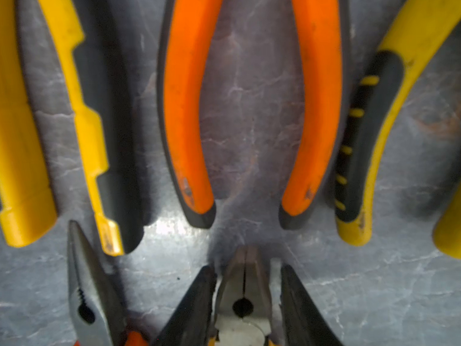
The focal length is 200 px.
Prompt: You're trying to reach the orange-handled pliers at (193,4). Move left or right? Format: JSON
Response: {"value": "left"}

